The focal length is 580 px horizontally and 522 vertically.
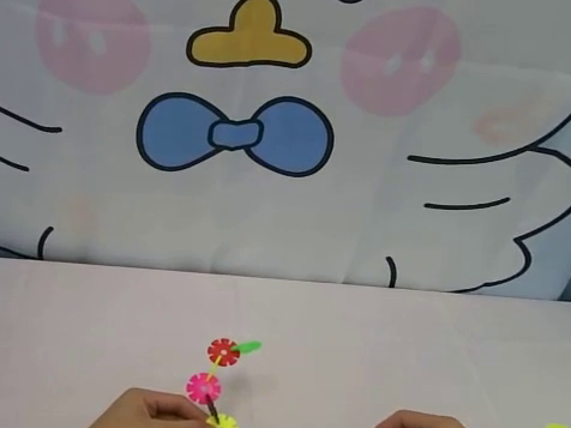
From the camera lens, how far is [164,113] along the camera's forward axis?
0.617 metres

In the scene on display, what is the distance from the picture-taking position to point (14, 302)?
640 mm

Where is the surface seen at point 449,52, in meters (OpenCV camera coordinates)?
(0.155, -0.171, 0.601)

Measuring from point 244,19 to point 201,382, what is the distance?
39.0 centimetres

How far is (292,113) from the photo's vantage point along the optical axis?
2.125 feet

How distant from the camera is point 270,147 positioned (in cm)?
66.5

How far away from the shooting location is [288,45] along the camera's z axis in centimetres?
60.3

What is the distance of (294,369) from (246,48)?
0.377 metres

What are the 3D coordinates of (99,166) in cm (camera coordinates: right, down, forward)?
(-21.2, -6.0, 64.5)

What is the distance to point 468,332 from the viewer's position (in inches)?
29.05

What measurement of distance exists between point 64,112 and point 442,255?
0.494 meters

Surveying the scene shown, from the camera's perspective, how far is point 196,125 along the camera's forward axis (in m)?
0.635

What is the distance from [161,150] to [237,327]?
0.801 feet

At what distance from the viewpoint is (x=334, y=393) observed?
0.618 m

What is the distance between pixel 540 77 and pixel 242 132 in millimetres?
302

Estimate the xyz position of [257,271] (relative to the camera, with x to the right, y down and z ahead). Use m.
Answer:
(-0.039, 0.083, 0.765)

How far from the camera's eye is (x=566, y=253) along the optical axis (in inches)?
30.12
